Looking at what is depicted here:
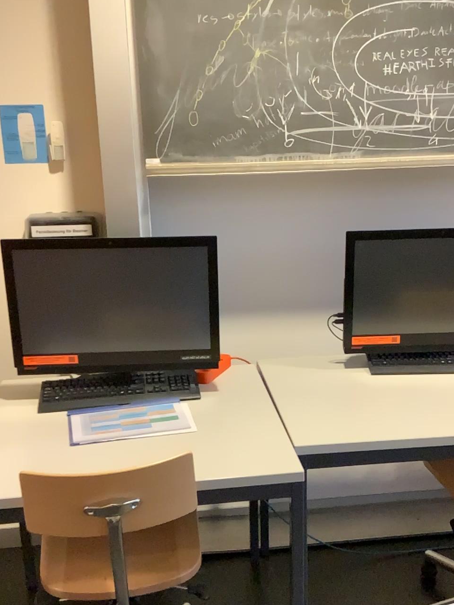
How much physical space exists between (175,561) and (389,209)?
144 centimetres

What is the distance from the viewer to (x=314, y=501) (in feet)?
9.07

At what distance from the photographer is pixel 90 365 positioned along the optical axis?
2.21 metres

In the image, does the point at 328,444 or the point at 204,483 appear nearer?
the point at 204,483

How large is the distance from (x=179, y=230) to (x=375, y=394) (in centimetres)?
90

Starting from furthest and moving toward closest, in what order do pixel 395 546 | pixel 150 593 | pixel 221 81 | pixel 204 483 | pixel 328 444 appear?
1. pixel 395 546
2. pixel 221 81
3. pixel 150 593
4. pixel 328 444
5. pixel 204 483

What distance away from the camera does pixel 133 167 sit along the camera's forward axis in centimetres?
227

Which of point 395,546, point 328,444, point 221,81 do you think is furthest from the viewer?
point 395,546

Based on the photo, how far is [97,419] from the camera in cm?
202

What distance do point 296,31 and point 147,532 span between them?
1469 mm

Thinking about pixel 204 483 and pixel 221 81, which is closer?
pixel 204 483

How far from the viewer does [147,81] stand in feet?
7.39

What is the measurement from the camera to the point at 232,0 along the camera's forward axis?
2.21 metres

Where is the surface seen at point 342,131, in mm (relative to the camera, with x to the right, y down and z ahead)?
(353, -520, 2323)

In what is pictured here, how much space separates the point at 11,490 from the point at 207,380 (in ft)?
2.46

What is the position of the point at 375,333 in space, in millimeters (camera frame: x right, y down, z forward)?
(464, 99, 2359)

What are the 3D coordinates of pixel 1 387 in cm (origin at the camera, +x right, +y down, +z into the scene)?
(-69, 26, 234)

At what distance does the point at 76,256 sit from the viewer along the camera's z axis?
2.11m

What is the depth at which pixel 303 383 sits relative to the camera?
2231 millimetres

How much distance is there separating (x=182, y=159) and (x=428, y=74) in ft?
2.57

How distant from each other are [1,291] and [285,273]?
3.19ft

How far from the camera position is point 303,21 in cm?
224
